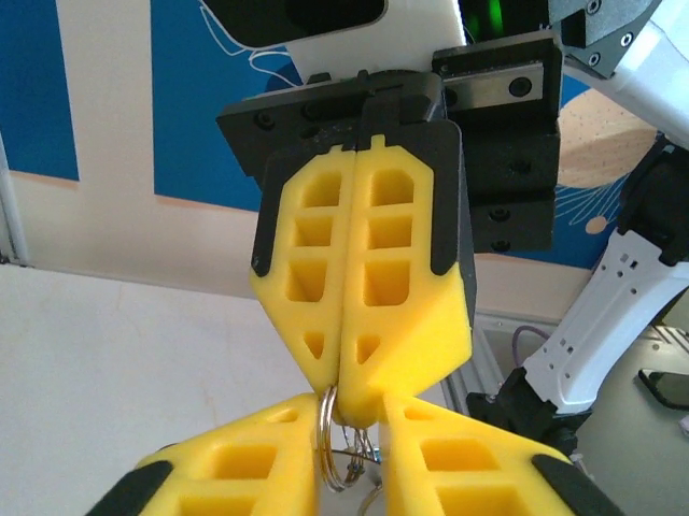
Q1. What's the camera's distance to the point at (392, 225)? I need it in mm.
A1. 95 mm.

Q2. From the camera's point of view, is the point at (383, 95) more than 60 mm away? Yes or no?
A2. Yes.

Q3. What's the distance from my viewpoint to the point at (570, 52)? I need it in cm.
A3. 19.4 cm.

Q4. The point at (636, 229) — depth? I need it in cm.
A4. 37.4 cm.

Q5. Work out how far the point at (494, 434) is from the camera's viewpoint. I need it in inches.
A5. 2.8 in.

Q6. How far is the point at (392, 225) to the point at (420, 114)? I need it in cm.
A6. 2.9 cm.

